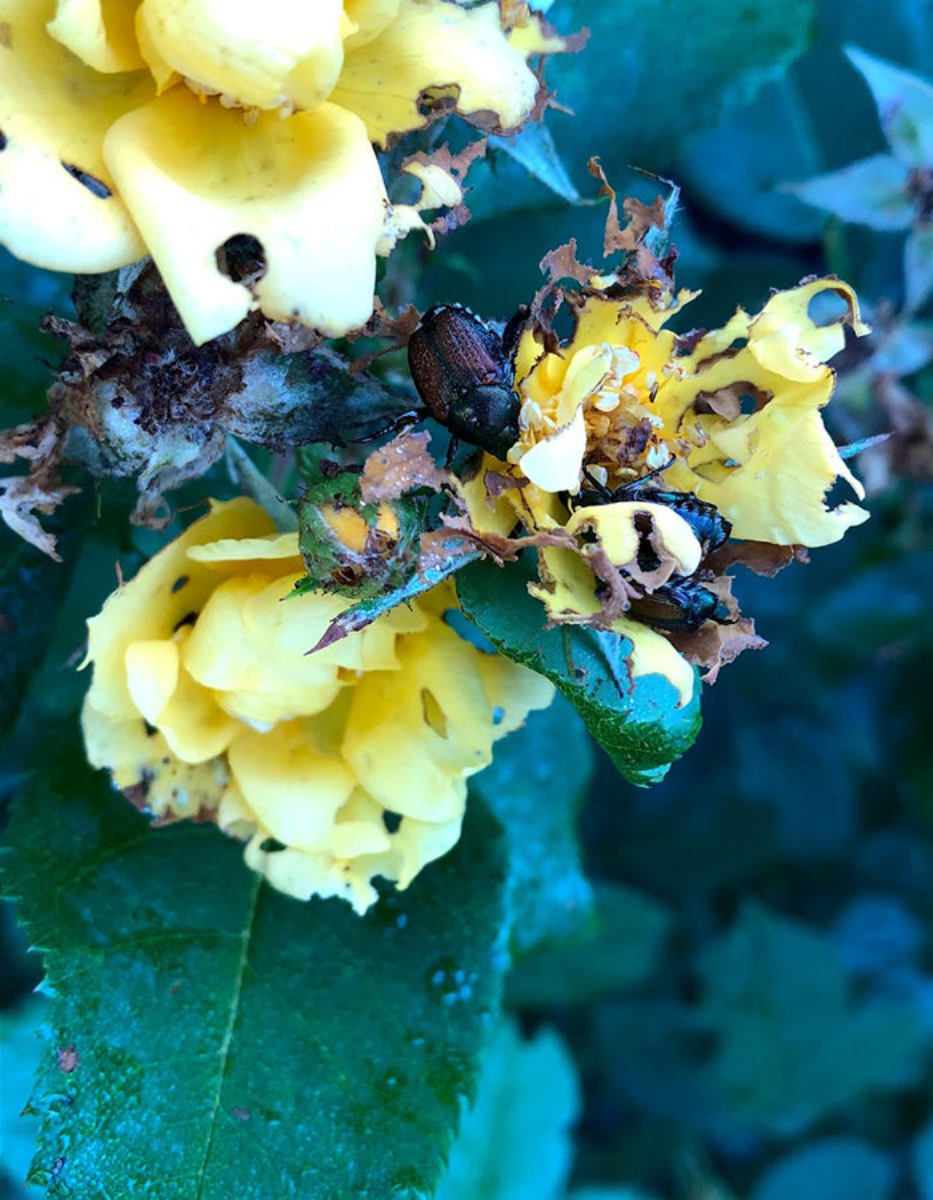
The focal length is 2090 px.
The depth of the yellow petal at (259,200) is 0.140 metres.
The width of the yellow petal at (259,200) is 0.020 metres.
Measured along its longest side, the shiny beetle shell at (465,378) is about 0.012 metres.
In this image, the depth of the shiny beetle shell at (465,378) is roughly 0.147 metres.
